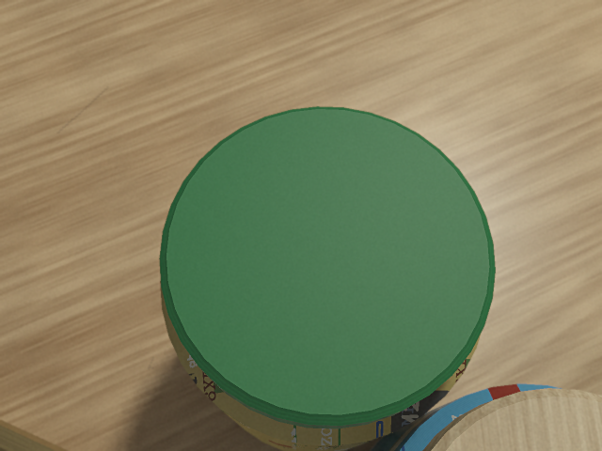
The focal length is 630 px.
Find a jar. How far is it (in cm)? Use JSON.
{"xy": [325, 276], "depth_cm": 14.0}
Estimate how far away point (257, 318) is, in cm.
13.6
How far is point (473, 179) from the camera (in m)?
0.278
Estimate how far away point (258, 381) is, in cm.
13.1
